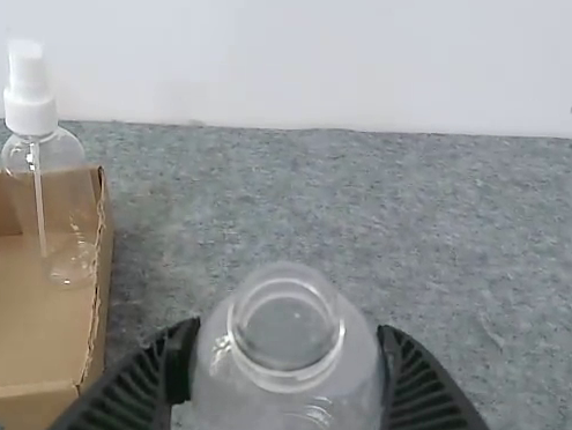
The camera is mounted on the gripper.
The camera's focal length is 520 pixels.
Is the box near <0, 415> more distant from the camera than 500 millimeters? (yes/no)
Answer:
No.
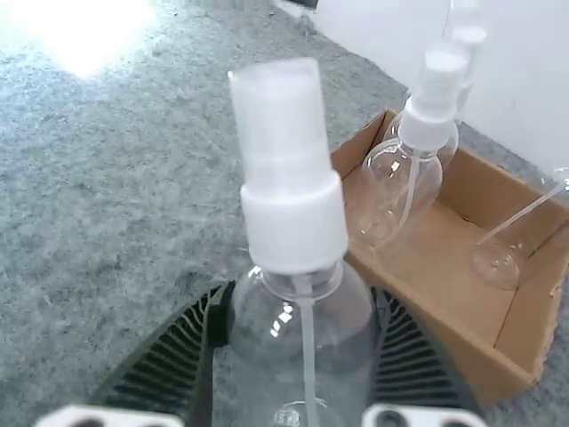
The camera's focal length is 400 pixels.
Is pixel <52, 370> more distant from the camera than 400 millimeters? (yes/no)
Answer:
No.
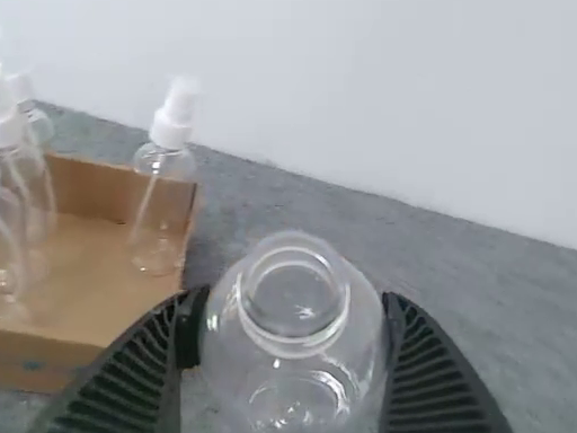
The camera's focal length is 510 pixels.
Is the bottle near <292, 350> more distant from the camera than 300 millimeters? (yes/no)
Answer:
No.
